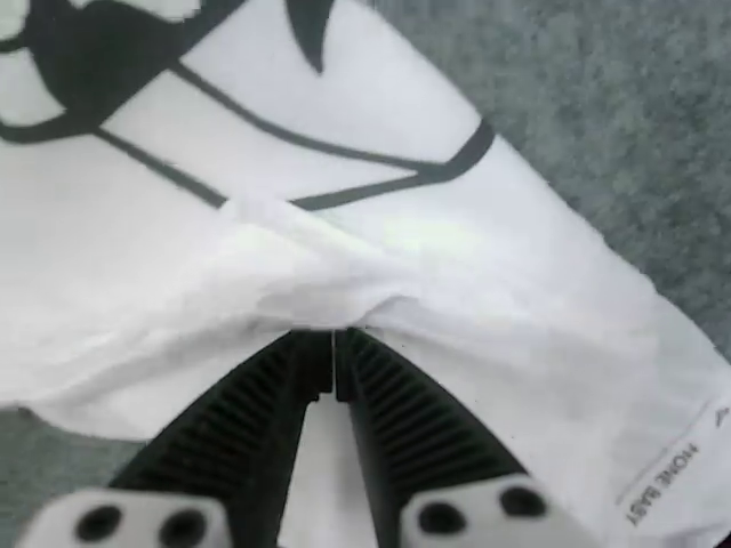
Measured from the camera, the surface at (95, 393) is 5.1 inches away.
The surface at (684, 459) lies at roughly 5.8 inches from the camera.
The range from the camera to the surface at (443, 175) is 4.7 inches.
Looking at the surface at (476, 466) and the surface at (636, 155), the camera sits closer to the surface at (476, 466).
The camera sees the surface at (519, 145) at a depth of 4.7 inches.
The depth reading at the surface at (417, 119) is 4.5 inches.
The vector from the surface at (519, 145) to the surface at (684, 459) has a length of 4.1 inches.
